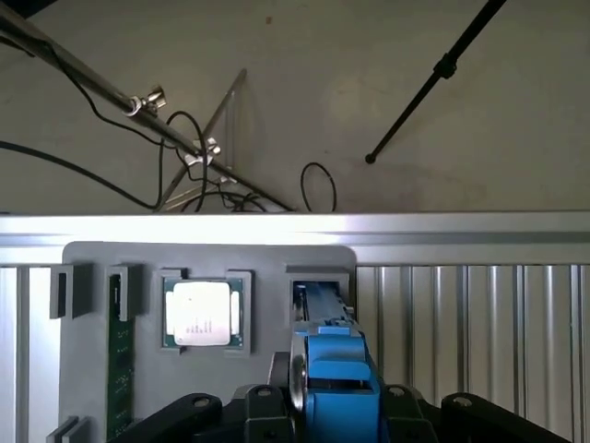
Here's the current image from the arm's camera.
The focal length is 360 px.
The spot at (357, 101) sits 1.09m from the camera.
The spot at (382, 87) sits 1.09m from the camera.
The spot at (424, 388) sits 0.26m from the camera.
The spot at (298, 132) sits 1.09m from the camera.
